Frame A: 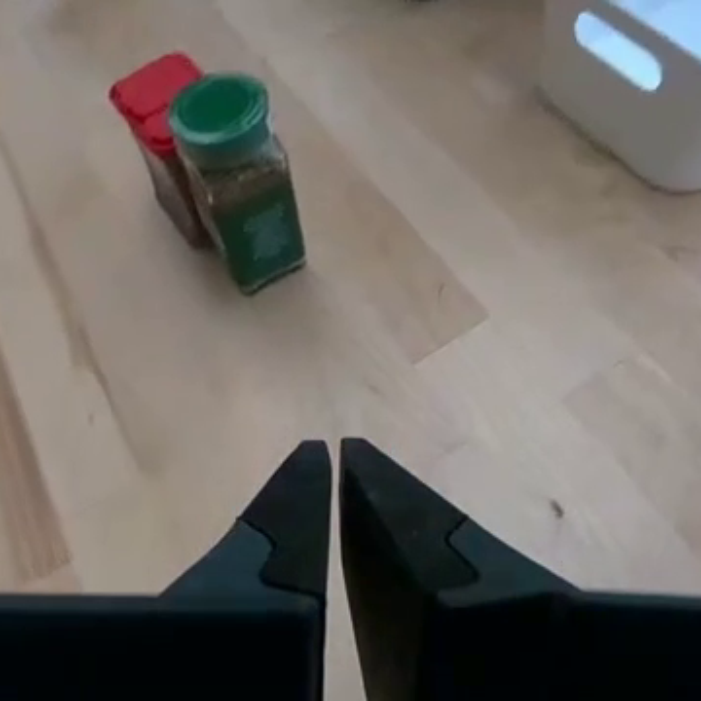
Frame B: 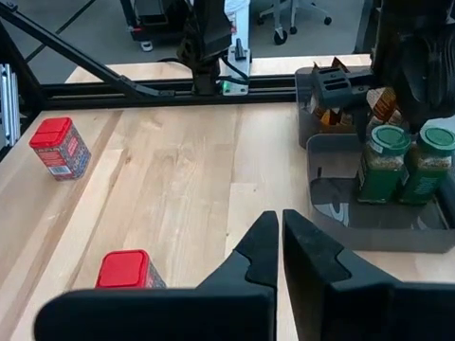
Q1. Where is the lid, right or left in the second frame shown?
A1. right

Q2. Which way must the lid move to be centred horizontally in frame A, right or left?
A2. right

